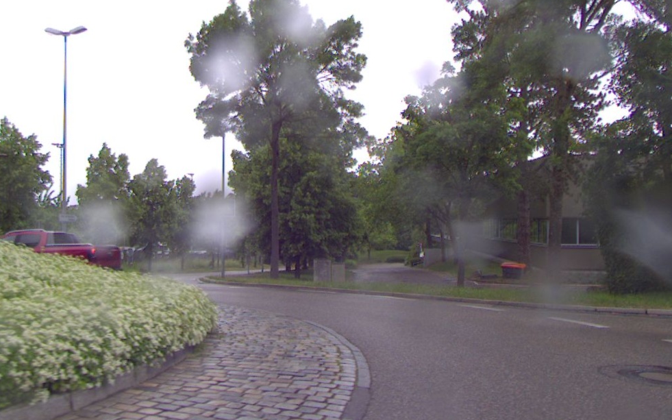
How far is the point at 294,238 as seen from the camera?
31.9 meters

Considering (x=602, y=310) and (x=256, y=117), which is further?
(x=256, y=117)

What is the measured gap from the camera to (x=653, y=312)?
13.9 metres

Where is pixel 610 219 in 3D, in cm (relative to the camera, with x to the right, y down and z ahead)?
(937, 34, 2501)

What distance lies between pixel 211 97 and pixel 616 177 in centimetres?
1404

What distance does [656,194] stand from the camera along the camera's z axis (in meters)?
25.3

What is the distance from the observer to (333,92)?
2518 cm

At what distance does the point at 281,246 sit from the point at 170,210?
26.7m

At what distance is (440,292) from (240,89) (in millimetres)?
11959

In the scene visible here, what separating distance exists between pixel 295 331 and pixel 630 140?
17.9m

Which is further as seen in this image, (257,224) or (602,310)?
(257,224)

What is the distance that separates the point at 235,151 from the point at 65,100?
1547 cm

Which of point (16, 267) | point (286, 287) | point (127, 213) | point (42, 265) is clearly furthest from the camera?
point (127, 213)

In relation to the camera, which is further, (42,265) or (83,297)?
(42,265)

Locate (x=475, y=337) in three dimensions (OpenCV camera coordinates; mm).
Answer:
(1851, 1661, 9484)

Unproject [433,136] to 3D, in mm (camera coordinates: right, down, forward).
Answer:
(3440, -2590, 25480)

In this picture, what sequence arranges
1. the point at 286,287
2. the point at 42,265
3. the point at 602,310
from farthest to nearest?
the point at 286,287, the point at 602,310, the point at 42,265

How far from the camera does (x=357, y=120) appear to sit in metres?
24.4

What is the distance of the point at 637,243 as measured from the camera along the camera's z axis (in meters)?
24.5

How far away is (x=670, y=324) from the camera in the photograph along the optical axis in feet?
38.8

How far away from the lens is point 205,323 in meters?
8.48

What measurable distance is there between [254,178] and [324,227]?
407cm

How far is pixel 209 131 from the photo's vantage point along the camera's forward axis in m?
25.4
